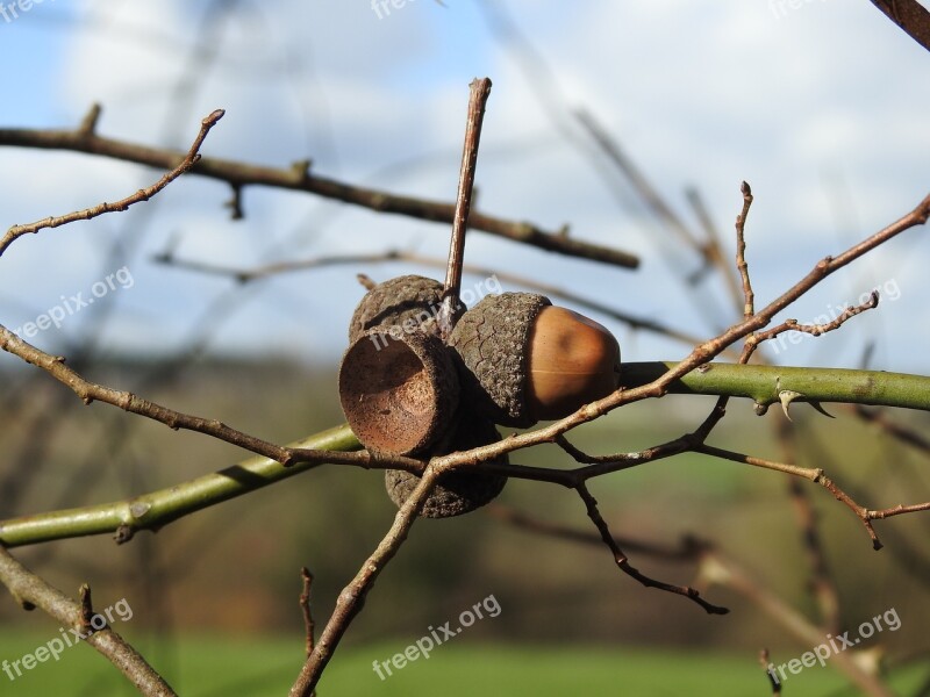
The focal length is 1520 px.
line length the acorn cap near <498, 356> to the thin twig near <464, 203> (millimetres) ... 24
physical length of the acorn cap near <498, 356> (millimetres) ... 18
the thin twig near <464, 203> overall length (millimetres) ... 39
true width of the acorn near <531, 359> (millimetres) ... 19
